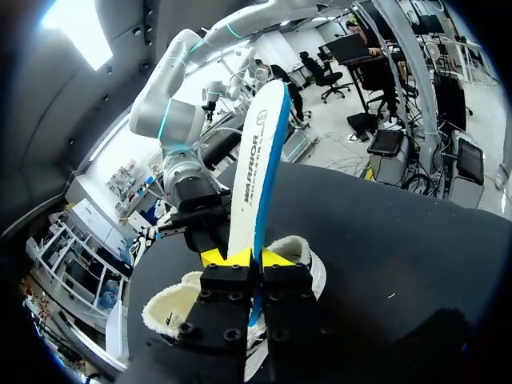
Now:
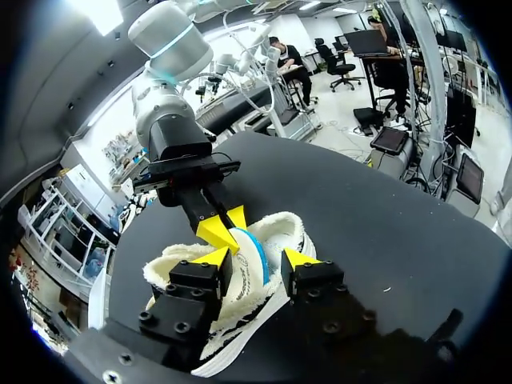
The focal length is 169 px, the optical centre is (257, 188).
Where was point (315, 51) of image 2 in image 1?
[302, 65]
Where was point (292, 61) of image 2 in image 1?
[280, 79]
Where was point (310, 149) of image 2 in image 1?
[308, 170]
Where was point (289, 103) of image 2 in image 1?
hidden
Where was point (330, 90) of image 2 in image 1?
[321, 102]
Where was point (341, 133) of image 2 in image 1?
[338, 143]
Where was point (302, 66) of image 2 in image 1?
[290, 83]
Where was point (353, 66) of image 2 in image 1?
[340, 74]
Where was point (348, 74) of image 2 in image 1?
[336, 83]
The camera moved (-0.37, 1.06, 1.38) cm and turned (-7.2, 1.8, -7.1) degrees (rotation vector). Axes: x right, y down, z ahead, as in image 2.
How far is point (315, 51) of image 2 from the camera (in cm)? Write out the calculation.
Match in image 1: (302, 65)
Lens distortion: too large to triangulate
Estimated depth ≈ 378.6 cm
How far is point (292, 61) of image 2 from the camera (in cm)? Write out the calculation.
Match in image 1: (280, 79)
Lens distortion: too large to triangulate
Estimated depth ≈ 185.3 cm
